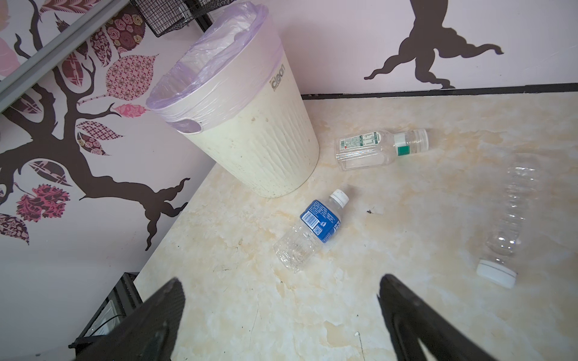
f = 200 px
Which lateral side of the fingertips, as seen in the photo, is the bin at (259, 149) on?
left

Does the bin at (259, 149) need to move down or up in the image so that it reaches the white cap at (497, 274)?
down

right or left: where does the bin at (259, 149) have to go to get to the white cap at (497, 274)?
right

